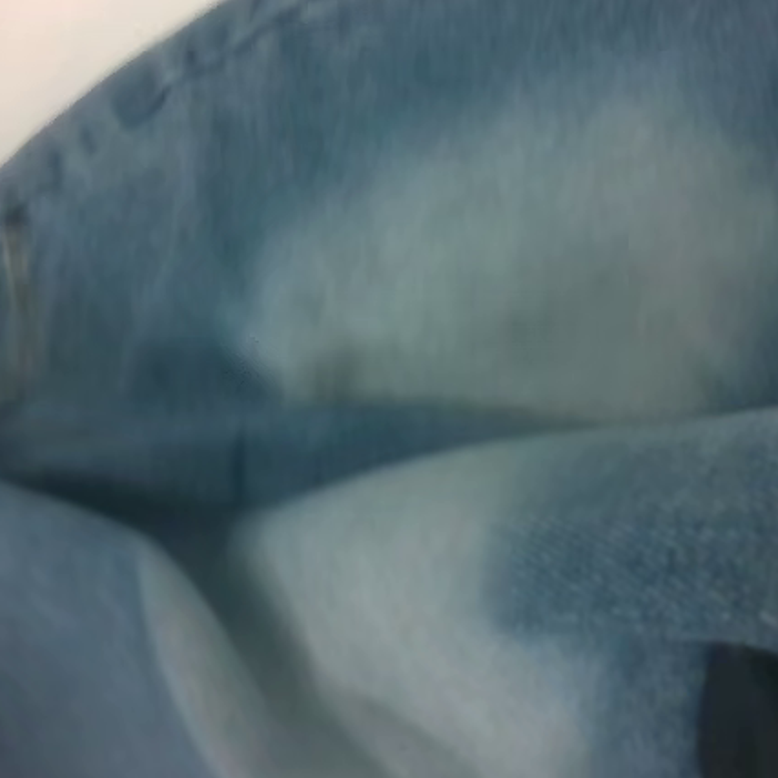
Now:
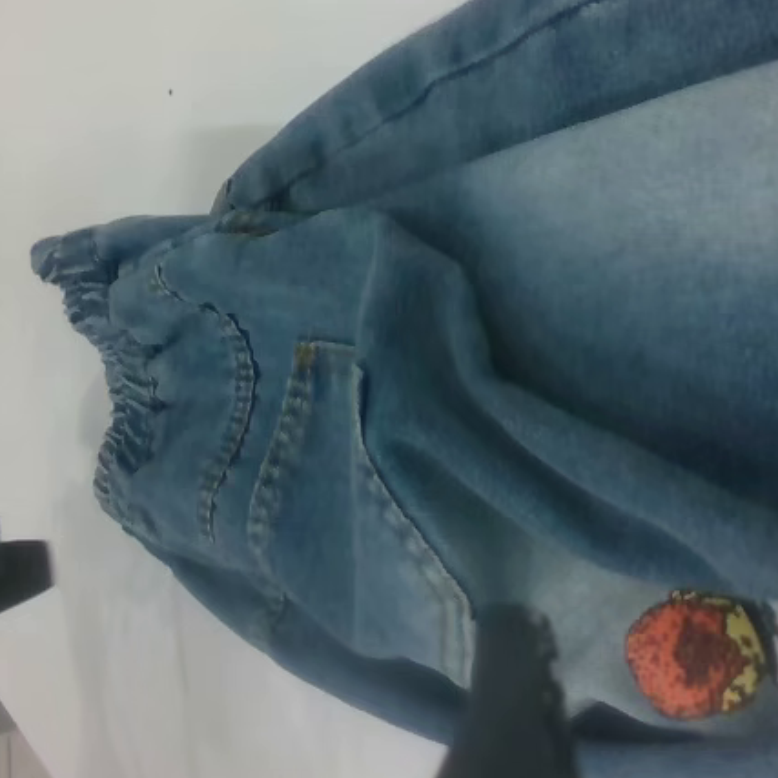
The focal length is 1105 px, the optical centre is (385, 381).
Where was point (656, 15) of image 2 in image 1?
[361, 13]
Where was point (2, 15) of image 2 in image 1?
out of view
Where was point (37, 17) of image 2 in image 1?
out of view
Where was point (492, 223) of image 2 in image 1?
[234, 185]
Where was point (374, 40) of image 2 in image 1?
[114, 61]
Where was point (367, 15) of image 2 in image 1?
[106, 39]
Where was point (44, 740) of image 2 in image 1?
out of view
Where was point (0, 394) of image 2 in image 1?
out of view
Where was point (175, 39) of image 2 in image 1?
out of view
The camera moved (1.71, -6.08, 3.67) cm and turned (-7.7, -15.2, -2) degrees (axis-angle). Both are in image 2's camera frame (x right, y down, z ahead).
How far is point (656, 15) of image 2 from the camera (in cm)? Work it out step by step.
Same point in image 1: (361, 13)
Lens distortion: small
Corrected for the turn = (361, 13) rotated by (7.7, 15.2, 2) degrees = (684, -172)
Parallax in y = -172 - 15 = -187 px
Pixels from centre = -172 - 381 = -553 px
Depth = (focal length × move down - pixels from centre × move ahead) / parallax = (1105 × (-6.08) - (-553) × 3.67) / (-187) = (-6718.4 - (-2029.51)) / (-187) = -4688.89 / (-187) = 25.1 cm
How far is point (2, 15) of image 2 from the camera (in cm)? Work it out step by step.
Same point in image 1: out of view, so can't triangulate
Depth by eye ≈ 67.4 cm
